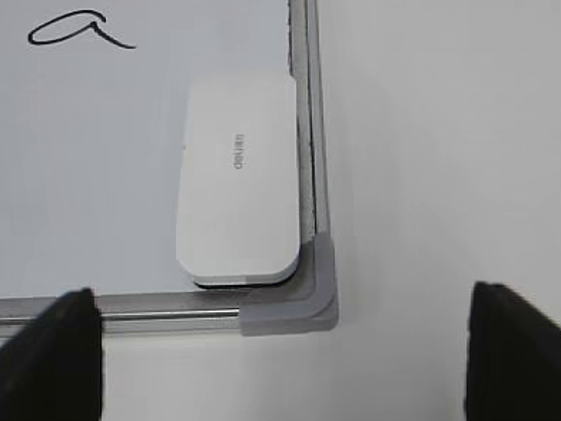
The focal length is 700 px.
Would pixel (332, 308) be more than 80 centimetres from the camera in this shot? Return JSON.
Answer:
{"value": false}
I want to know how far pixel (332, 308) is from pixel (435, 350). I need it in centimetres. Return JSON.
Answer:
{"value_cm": 5.4}
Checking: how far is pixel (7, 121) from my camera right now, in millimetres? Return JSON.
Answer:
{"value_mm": 435}
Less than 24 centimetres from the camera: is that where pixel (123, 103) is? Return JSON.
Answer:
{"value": false}
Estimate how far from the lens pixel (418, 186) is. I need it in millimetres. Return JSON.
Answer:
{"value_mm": 394}
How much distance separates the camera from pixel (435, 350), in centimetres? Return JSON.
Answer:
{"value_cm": 34.4}
